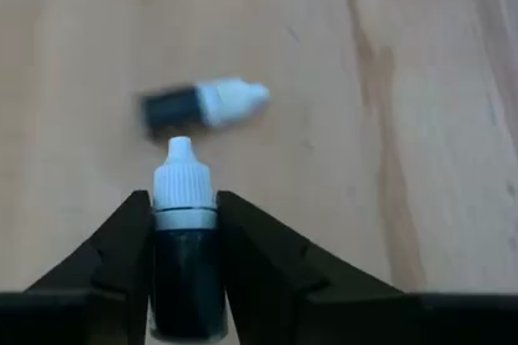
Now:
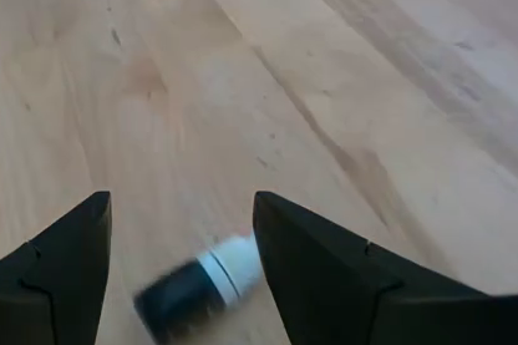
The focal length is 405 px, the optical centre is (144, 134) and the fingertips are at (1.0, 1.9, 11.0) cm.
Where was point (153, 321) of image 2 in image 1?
[151, 119]
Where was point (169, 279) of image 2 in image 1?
[171, 97]
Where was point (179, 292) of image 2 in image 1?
[176, 107]
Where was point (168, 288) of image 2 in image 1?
[167, 102]
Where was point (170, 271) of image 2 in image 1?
[174, 91]
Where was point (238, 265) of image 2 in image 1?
[231, 101]
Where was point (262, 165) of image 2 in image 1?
[289, 34]
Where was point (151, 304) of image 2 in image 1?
[152, 108]
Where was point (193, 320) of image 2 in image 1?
[180, 130]
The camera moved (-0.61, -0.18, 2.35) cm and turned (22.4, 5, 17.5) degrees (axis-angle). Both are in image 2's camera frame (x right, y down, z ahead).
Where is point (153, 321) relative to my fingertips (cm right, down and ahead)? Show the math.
In image 1: (151, 119)
Lens distortion: small
Corrected for the turn = (151, 119) rotated by (-22.4, -5, -17.5) degrees = (135, 285)
Parallax in y = 285 − 321 = -36 px
Pixels from centre = 285 − 134 = 151 px
Depth = (focal length × move down − pixels from centre × move ahead) / parallax = (405 × (-0.18) − 151 × 2.35) / (-36) = (-72.9 − 354.85) / (-36) = -427.75 / (-36) = 11.9 cm
Right of the camera = (x − centre x) × depth / focal length = (153 − 144) × 11.9 / 405 = 0.3 cm
Down from the camera = (y − centre y) × depth / focal length = (321 − 134) × 11.9 / 405 = 5.5 cm
Offset = (right, down, depth) − fingertips = (0.3, 5.5, 11.9) − (1.0, 1.9, 11.0) = (-0.7, 3.6, 0.9) cm
Between the fingers? no
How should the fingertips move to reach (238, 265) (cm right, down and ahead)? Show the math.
In image 1: (231, 101)
Lens distortion: small
Corrected for the turn = (231, 101) rotated by (-22.4, -5, -17.5) degrees = (207, 240)
Parallax in x = 207 − 238 = -31 px
Pixels from centre = 207 − 144 = 63 px
Depth = (focal length × move right − pixels from centre × move ahead) / parallax = (405 × (-0.61) − 63 × 2.35) / (-31) = (-247.05 − 148.05) / (-31) = -395.1 / (-31) = 12.7 cm
Right of the camera = (x − centre x) × depth / focal length = (238 − 144) × 12.7 / 405 = 2.9 cm
Down from the camera = (y − centre y) × depth / focal length = (265 − 134) × 12.7 / 405 = 4.1 cm
Offset = (right, down, depth) − fingertips = (2.9, 4.1, 12.7) − (1.0, 1.9, 11.0) = (1.9, 2.2, 1.7) cm
Between the fingers? no
